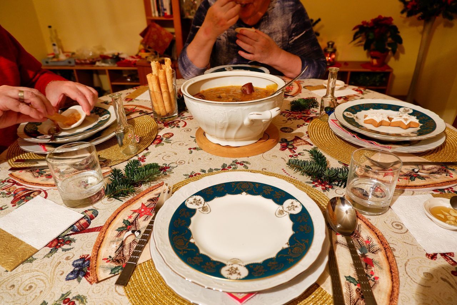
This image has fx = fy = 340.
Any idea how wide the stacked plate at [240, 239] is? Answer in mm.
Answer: Around 246 mm.
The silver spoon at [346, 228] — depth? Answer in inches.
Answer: Around 20.9 in.
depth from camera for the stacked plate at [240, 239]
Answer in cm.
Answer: Around 48.6 cm.
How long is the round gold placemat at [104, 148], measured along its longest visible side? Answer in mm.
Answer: Around 356 mm.
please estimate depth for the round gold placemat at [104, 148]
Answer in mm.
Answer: Around 791 mm.
